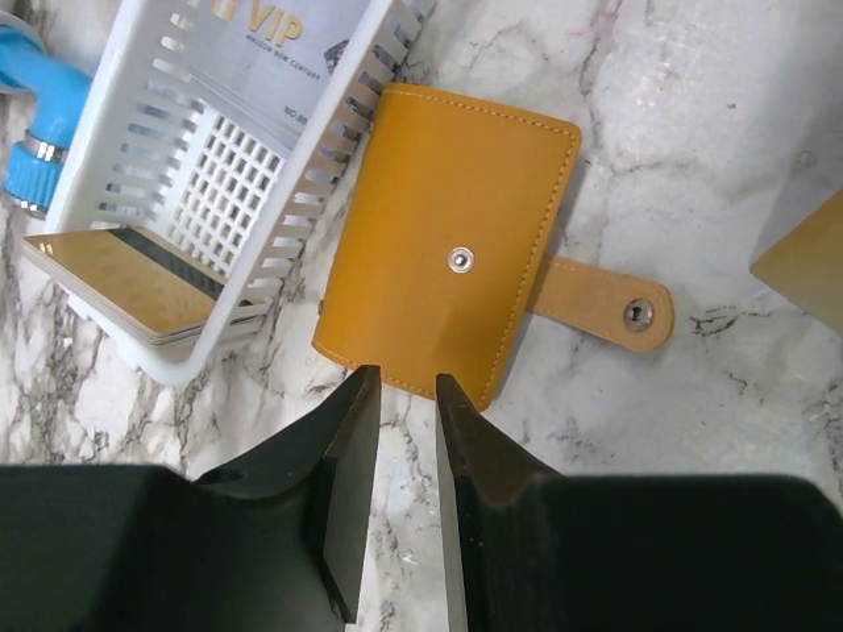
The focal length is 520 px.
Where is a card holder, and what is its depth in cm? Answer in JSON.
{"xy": [440, 260], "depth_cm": 18.1}
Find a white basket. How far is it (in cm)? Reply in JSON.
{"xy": [160, 163], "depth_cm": 24.2}
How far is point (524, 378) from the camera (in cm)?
18.9
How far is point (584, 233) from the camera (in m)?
0.178
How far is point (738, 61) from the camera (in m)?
0.157
